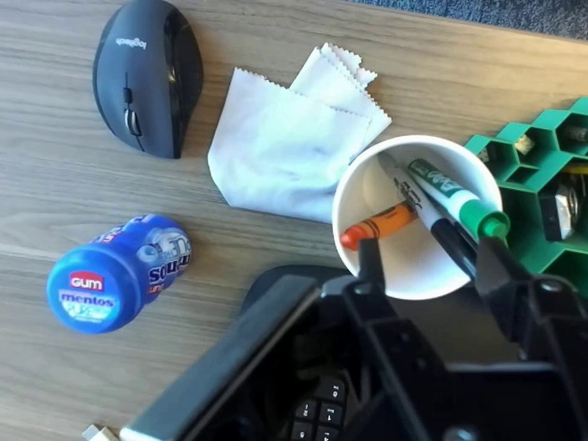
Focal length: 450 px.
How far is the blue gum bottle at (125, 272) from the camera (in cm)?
29.0
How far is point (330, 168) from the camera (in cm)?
33.3
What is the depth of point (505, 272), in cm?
14.5
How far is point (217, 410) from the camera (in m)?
0.083
